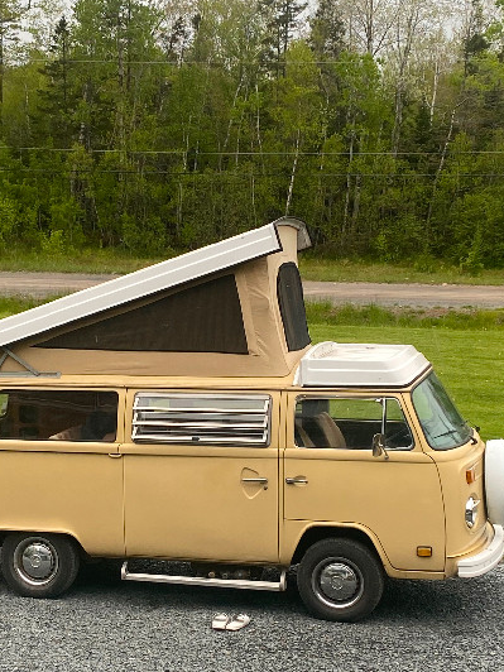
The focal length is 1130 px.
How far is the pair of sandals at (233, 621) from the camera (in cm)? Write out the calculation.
Edge pixels: (211, 622), (249, 623)
True size ≈ 30.5 cm
Apparent size = √((249 - 211)² + (623 - 622)²) = 38 px
Depth = focal length × true size / apparent size = 1130 × 30.5 / 38 = 907.0 cm
